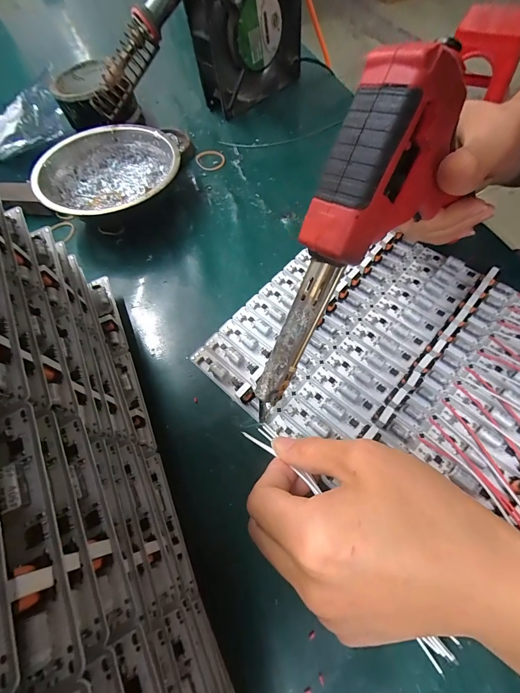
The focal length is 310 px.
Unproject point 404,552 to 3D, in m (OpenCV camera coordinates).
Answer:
(0.052, 0.074, 0.112)

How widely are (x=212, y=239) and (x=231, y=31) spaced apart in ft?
0.709

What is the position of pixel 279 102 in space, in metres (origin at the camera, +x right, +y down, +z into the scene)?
(0.023, -0.291, 0.371)

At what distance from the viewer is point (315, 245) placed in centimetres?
14.2

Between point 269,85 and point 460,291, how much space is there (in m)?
0.338

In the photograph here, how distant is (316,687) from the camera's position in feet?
0.480

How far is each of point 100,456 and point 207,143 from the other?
349mm

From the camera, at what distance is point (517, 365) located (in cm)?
20.1

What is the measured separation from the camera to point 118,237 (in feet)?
0.975

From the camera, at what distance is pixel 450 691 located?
5.67 inches

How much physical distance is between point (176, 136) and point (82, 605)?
411 millimetres

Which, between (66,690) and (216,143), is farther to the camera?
(216,143)

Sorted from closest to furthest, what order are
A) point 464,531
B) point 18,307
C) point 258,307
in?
point 464,531
point 18,307
point 258,307

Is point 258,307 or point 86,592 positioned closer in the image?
point 86,592

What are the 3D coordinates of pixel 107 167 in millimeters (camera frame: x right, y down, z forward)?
(-161, -188, 329)

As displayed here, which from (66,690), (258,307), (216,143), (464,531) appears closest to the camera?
(66,690)

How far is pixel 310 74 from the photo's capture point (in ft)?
1.245

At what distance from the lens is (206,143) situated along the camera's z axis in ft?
1.146

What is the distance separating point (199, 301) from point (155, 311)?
1.42 inches

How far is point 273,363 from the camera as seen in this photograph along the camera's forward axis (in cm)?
17.2

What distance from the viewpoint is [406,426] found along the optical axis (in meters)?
0.195

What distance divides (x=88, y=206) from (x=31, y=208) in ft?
0.216

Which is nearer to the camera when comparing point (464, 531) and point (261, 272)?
point (464, 531)
